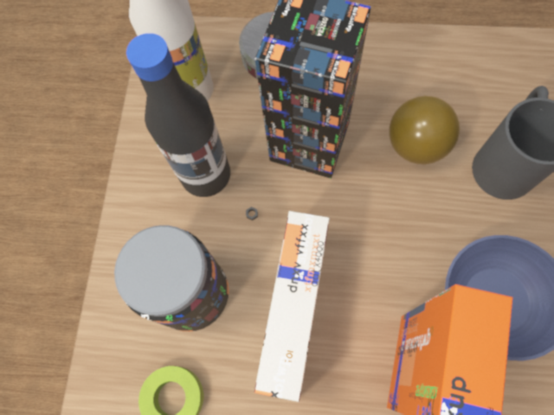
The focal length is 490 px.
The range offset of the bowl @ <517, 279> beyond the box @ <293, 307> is 79 millimetres.
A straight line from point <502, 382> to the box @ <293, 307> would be 181 millimetres long.
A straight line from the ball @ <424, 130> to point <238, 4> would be 1185 millimetres long.
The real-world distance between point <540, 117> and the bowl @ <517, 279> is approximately 170 millimetres.
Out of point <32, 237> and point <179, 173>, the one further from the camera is point <32, 237>.
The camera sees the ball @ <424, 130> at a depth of 504 millimetres.
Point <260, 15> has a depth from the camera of 603 millimetres.
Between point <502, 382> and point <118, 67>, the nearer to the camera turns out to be point <502, 382>.
